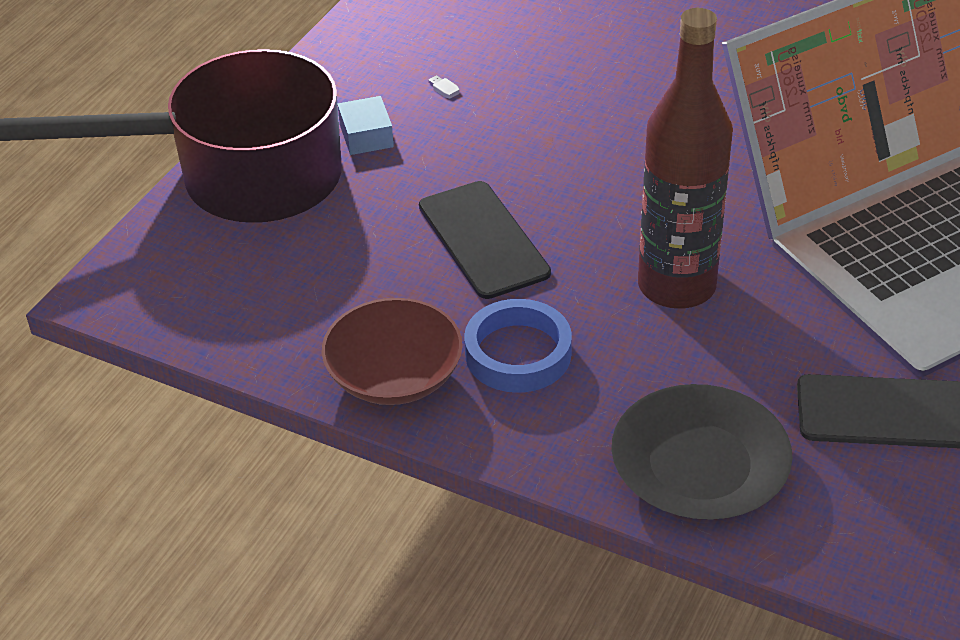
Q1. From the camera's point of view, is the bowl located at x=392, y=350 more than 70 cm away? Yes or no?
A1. Yes.

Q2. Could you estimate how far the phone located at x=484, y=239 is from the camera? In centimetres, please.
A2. 162 cm.

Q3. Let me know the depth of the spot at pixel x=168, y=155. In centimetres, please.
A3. 298 cm.

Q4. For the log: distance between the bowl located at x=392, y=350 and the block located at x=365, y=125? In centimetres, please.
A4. 31 cm.

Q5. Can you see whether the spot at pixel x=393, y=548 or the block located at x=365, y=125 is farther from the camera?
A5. The spot at pixel x=393, y=548.

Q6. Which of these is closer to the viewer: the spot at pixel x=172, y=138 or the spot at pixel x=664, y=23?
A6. The spot at pixel x=664, y=23.

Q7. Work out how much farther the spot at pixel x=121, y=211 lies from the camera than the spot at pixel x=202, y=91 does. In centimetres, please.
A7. 116 cm.

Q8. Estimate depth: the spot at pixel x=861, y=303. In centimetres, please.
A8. 154 cm.

